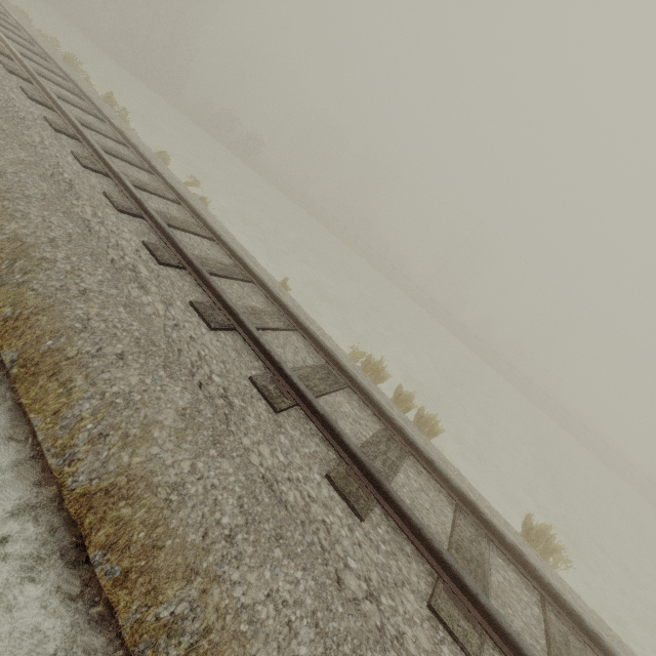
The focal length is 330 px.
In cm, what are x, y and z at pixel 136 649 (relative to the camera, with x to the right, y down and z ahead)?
(-123, 207, 211)

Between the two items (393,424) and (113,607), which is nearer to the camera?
(113,607)

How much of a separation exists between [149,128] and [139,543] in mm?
22322

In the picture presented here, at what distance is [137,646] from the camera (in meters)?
2.12

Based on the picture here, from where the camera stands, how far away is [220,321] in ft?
14.7

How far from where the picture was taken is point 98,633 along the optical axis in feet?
7.07

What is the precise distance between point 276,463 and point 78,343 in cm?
223

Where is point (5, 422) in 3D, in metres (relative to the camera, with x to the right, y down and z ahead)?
(-2.72, 0.80, 2.77)

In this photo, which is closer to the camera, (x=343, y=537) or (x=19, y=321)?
(x=343, y=537)

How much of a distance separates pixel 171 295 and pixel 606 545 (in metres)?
16.6

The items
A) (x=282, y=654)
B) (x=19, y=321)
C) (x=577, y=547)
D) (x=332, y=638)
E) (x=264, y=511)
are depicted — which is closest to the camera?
(x=282, y=654)

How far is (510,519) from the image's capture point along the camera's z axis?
28.5 ft

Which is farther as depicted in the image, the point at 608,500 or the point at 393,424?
the point at 608,500

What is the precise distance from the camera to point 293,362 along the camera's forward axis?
5008 millimetres

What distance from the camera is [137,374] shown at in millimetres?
3184

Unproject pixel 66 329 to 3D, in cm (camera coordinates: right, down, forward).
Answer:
(-255, 1, 319)

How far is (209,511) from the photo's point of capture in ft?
8.49

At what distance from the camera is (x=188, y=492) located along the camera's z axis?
2613 mm

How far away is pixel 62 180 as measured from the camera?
16.8 ft

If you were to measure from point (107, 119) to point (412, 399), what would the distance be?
10.8 m

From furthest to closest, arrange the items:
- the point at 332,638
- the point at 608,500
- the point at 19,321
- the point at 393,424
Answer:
1. the point at 608,500
2. the point at 393,424
3. the point at 19,321
4. the point at 332,638
